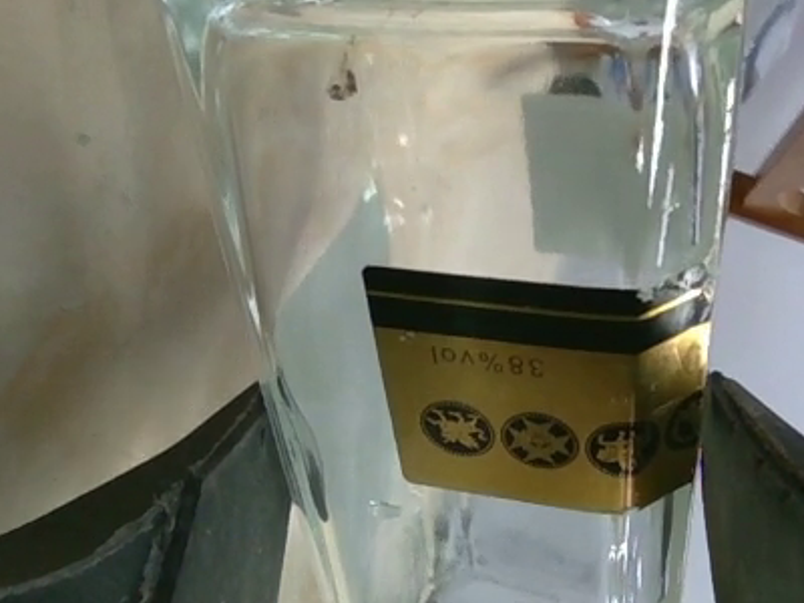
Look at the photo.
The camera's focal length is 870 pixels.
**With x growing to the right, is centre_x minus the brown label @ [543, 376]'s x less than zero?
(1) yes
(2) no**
(1)

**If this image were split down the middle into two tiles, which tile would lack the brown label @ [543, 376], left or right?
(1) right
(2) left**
(2)

